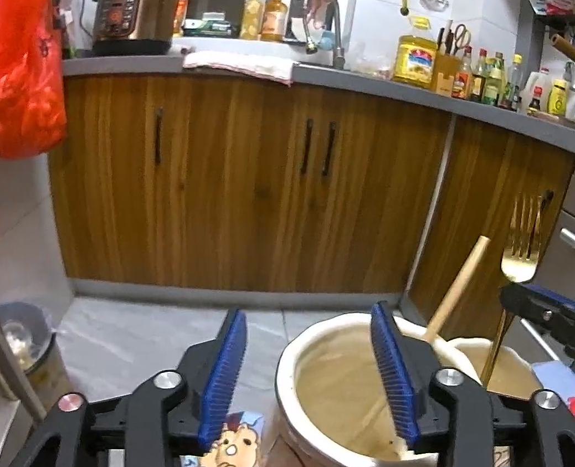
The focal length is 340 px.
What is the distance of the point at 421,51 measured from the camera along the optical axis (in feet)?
3.692

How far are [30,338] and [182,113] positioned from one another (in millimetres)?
662

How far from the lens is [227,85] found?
803 mm

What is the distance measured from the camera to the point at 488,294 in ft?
2.401

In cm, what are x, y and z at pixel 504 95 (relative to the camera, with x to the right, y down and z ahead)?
(79.5, -51.5, 99.9)

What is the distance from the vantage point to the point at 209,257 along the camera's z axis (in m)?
1.023

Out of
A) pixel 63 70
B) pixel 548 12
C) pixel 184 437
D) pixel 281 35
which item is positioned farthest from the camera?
pixel 281 35

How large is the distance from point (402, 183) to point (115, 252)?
0.910 metres

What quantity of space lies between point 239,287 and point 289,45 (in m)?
0.995

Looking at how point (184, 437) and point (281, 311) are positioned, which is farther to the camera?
point (281, 311)

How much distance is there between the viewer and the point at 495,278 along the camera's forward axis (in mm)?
710

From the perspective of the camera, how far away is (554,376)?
0.955 feet

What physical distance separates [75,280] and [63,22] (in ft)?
2.684

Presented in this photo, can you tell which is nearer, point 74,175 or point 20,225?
point 20,225

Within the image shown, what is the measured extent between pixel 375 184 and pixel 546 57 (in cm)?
100.2

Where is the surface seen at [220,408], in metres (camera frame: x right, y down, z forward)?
(-0.019, 0.047, 0.083)

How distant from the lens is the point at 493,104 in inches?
42.02

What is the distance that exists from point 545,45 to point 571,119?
38.7 cm

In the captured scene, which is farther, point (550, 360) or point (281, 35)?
point (281, 35)

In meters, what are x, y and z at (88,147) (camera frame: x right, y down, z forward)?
(-0.559, -0.236, 0.819)

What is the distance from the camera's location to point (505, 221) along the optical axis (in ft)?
2.254

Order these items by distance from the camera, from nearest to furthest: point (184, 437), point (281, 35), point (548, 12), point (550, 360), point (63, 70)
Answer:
point (184, 437) → point (550, 360) → point (63, 70) → point (548, 12) → point (281, 35)

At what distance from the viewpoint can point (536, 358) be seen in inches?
20.08
